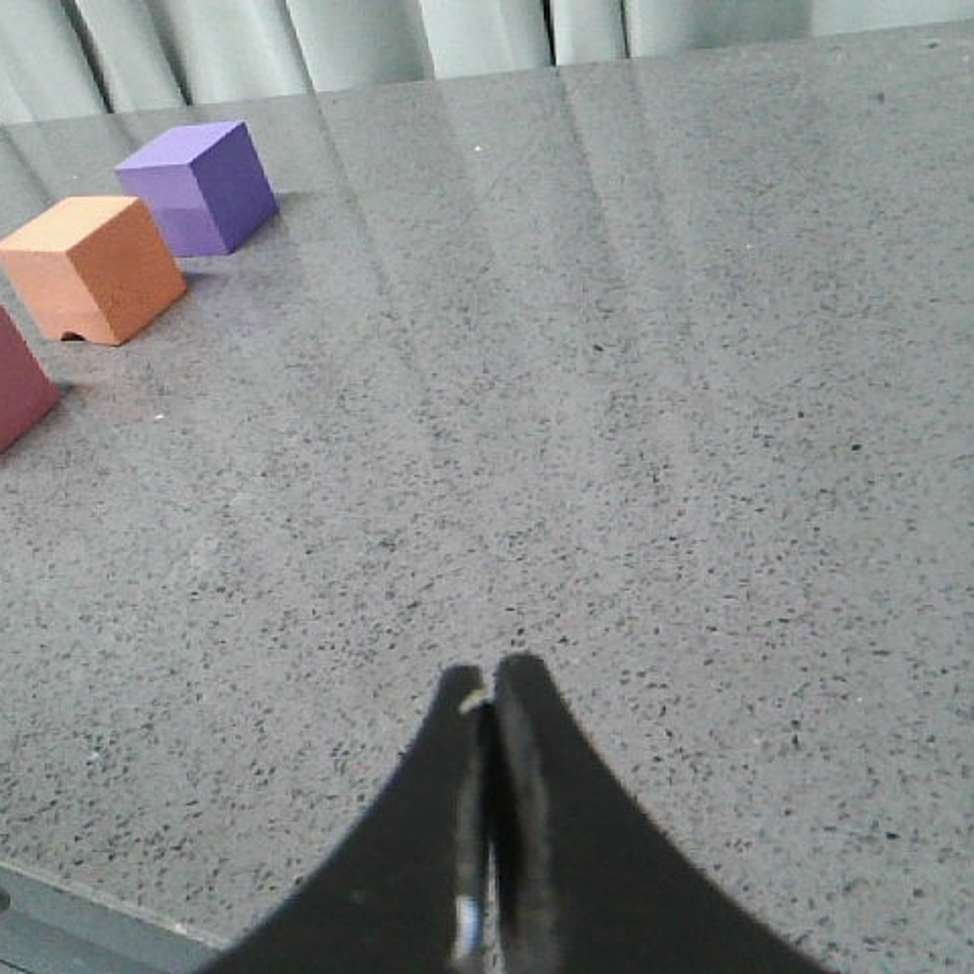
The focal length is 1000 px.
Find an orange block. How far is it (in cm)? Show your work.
Pixel: (92, 268)
Opposite edges: (31, 311), (157, 229)
Size in pixels = √((157 − 31)² + (311 − 229)²) = 150 px
Physical size ≈ 8.1 cm
Depth = focal length × physical size / size in pixels = 1000 × 8.1 / 150 = 54.0 cm
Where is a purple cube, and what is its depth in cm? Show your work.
Pixel: (199, 177)
Opposite edges: (167, 132), (243, 240)
Size in pixels = √((243 − 167)² + (240 − 132)²) = 132 px
Physical size ≈ 7.7 cm
Depth = focal length × physical size / size in pixels = 1000 × 7.7 / 132 = 58.3 cm
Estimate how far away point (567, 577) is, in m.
0.329
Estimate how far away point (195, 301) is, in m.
0.560
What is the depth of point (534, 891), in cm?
7.5
